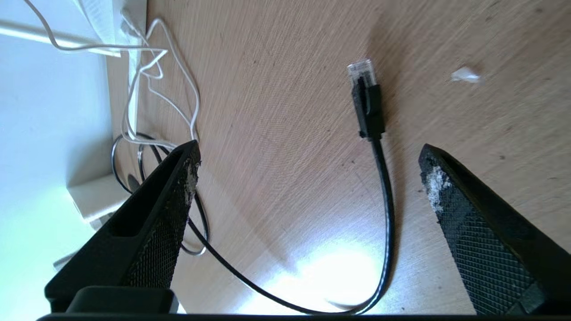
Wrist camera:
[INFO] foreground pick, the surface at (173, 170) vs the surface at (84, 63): the surface at (173, 170)
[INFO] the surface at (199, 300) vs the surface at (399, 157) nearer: the surface at (399, 157)
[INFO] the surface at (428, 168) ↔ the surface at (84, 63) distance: 45 cm
